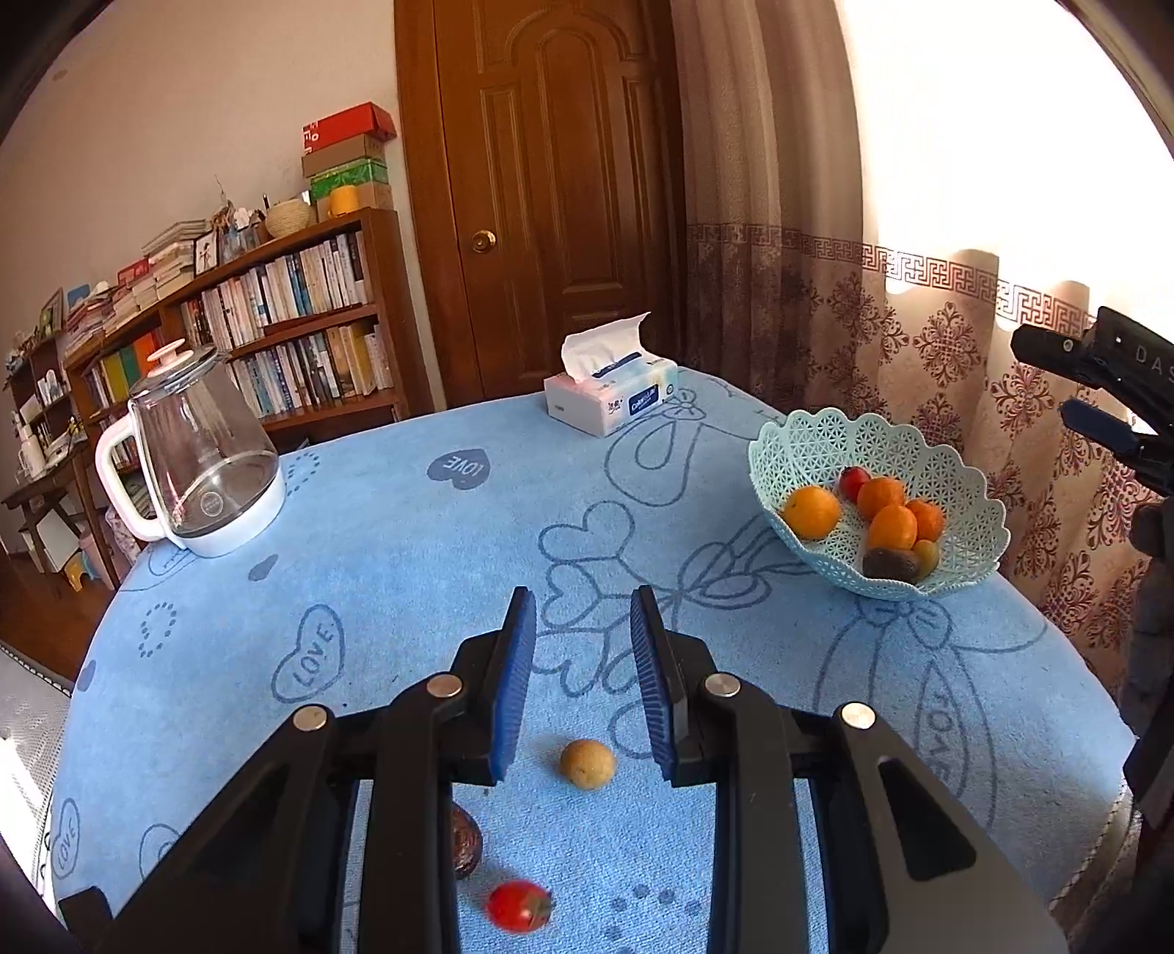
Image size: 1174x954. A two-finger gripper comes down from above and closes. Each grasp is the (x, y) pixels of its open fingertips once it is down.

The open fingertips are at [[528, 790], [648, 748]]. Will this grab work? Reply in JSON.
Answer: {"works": true}

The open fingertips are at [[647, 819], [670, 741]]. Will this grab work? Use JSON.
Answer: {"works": false, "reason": "misses"}

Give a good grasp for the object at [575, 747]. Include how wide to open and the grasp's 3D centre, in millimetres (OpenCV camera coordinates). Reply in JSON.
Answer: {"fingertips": [[540, 777], [636, 760]], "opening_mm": 47, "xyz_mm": [3, 136, 184]}

